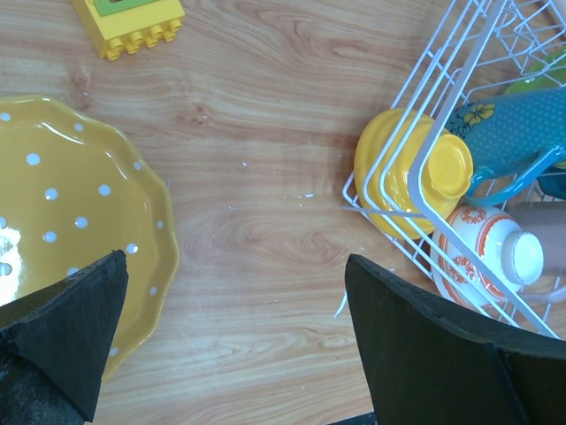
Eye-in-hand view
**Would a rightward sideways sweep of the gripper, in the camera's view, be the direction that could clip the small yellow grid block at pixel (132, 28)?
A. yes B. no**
B.

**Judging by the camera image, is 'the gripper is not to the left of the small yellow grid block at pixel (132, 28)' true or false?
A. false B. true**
B.

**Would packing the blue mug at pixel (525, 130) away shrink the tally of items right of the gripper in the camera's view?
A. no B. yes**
B.

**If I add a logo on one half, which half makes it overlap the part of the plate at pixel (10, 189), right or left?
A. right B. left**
B.

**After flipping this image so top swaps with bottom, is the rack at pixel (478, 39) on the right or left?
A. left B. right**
B.

